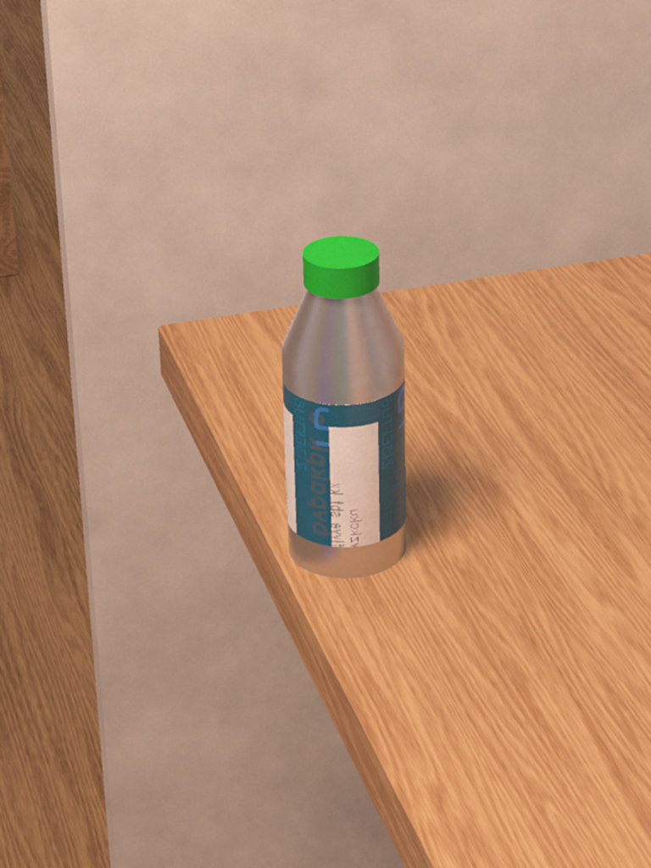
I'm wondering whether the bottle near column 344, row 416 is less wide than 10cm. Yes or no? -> Yes.
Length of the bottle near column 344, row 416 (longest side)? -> 14.1cm.
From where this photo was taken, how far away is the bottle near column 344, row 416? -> 100.9cm.
